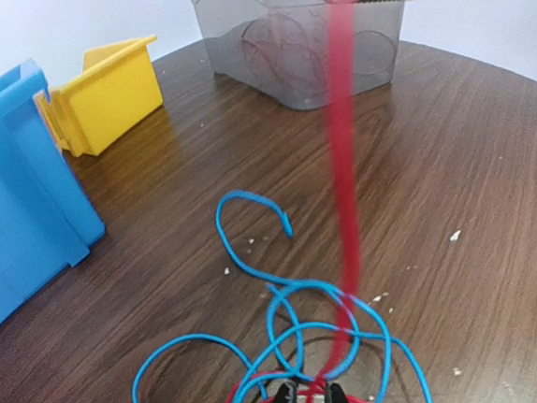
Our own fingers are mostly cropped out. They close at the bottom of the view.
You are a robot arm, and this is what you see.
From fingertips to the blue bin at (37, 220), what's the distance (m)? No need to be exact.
0.16
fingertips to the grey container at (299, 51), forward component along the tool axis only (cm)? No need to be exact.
19
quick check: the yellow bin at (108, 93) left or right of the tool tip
left
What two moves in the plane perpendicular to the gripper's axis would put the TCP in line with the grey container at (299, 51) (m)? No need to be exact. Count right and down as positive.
(-0.01, -0.13)
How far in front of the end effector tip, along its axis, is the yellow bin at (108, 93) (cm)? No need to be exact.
20
